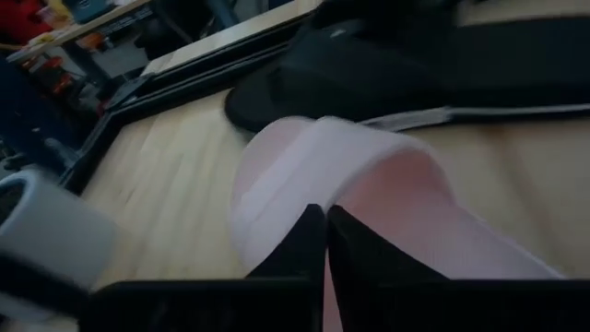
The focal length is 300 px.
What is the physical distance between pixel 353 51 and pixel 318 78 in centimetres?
3.3

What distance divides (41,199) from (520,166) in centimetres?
30.8

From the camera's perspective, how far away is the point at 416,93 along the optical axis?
192 millimetres

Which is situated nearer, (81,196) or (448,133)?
(448,133)

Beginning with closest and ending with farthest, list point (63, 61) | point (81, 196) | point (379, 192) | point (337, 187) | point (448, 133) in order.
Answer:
point (337, 187) < point (379, 192) < point (448, 133) < point (81, 196) < point (63, 61)

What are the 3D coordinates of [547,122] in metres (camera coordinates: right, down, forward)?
(0.139, -0.026, 0.164)

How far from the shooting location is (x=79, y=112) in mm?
2319

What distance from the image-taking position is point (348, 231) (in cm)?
8.1

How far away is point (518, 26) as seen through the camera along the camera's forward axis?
0.652 feet

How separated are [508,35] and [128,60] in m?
2.465

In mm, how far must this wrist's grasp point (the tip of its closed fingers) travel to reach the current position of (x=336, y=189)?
18

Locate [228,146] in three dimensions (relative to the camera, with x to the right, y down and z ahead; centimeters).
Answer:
(-6.2, -2.1, 26.7)

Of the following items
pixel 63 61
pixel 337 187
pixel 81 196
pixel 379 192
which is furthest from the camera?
pixel 63 61

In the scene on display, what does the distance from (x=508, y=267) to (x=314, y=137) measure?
106 mm

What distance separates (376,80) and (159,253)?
198 mm

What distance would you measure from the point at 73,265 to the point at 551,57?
0.352 metres

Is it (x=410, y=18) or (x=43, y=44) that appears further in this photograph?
(x=43, y=44)

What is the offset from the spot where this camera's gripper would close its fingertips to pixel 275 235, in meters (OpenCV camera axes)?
(-0.020, 0.011, 0.024)

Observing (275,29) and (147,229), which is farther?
(275,29)

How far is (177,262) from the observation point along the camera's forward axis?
205 millimetres

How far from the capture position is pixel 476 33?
0.683 feet

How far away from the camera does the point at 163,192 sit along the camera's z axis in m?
0.262

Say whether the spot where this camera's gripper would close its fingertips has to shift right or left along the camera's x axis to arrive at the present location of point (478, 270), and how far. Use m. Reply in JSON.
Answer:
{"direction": "right", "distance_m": 0.071}

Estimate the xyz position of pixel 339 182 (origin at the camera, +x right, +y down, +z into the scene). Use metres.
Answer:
(0.018, 0.005, 0.125)

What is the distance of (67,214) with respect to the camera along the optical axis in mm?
227

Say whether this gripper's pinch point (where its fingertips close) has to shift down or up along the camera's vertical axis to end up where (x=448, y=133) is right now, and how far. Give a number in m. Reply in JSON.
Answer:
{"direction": "up", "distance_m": 0.041}

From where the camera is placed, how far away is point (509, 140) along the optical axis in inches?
6.53
